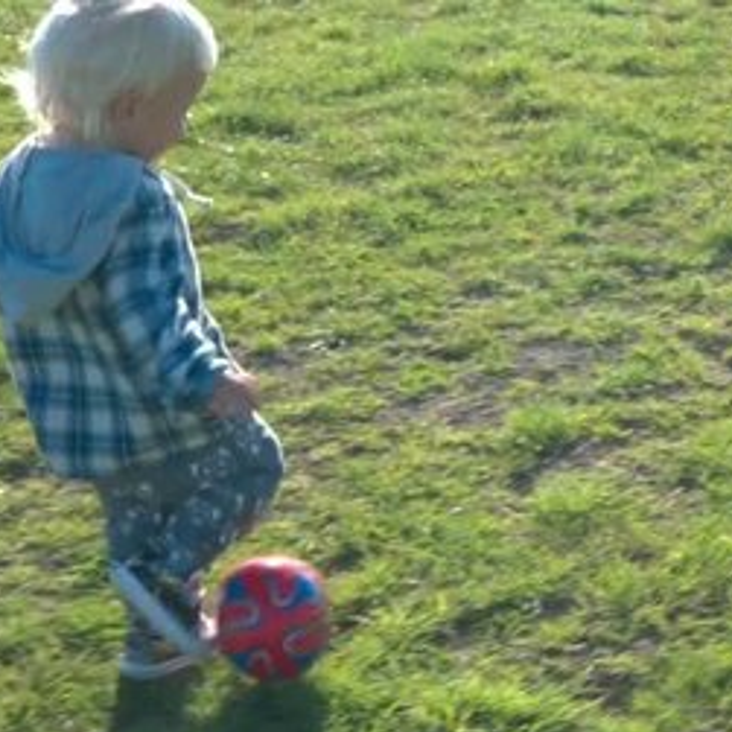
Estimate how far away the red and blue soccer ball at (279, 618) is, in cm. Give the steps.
Edge pixels: (272, 555), (272, 680)
Actual span ≈ 26.9 cm
Apparent span = 680 - 555 = 125 px
Focal length ≈ 1890 px
Depth = focal length * actual span / apparent span = 1890 * 26.9 / 125 = 406.7 cm
